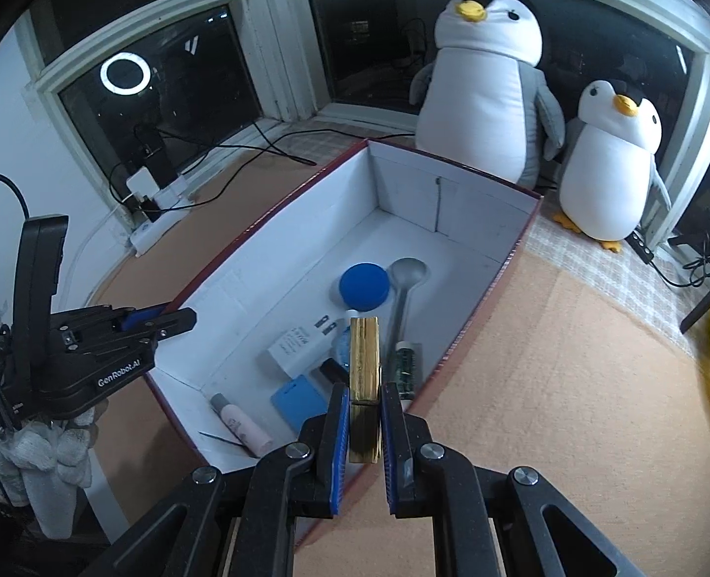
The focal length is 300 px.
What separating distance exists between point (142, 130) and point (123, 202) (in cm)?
13.1

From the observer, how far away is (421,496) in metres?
0.061

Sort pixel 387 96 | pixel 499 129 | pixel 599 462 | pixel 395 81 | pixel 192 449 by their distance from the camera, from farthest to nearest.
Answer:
pixel 395 81 → pixel 387 96 → pixel 499 129 → pixel 599 462 → pixel 192 449

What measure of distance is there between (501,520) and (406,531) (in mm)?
170

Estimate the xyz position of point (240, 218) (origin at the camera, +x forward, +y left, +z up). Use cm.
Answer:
(41.1, 16.6, 10.3)

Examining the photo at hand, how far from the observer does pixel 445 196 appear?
0.959 ft

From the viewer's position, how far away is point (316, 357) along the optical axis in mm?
254

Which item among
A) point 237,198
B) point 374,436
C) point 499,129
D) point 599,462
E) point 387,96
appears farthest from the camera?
point 387,96

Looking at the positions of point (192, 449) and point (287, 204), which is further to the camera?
point (287, 204)

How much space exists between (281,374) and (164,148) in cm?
42.9

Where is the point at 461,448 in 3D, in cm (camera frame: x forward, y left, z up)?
(20.4, -8.4, -12.5)

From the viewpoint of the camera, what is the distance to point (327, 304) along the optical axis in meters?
0.301

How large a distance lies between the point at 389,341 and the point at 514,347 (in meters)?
0.116

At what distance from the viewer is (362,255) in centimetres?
33.0

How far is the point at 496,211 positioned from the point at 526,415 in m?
0.186

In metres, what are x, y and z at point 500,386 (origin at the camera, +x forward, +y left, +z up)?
(0.227, -0.123, -0.082)

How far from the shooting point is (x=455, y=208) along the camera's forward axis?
29.2 cm

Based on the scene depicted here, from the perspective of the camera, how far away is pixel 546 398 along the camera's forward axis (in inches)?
8.36

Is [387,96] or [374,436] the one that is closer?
[374,436]

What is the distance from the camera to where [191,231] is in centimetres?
42.2

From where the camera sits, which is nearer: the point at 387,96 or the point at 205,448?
the point at 205,448

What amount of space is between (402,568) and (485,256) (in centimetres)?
30.8

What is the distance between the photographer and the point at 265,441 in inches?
8.43
